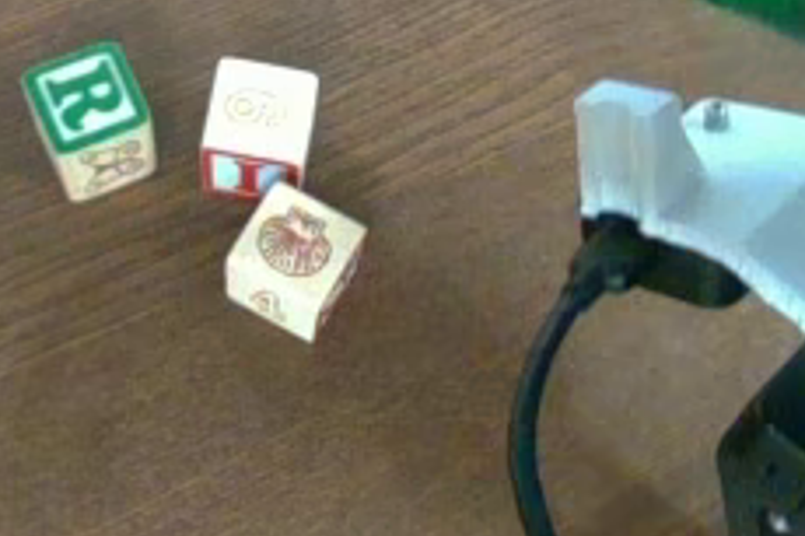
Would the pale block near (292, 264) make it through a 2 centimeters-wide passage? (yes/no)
No
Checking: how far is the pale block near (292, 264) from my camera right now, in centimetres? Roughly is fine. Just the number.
32
